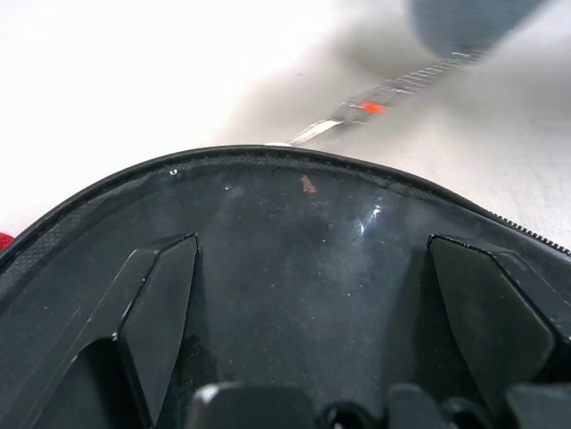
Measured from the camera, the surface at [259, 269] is 103 millimeters away.
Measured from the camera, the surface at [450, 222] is 108 millimeters away.
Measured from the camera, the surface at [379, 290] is 99 millimeters away.
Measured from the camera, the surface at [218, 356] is 92 millimeters away.
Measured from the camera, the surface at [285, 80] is 167 millimeters away.
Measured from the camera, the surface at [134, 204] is 115 millimeters away.
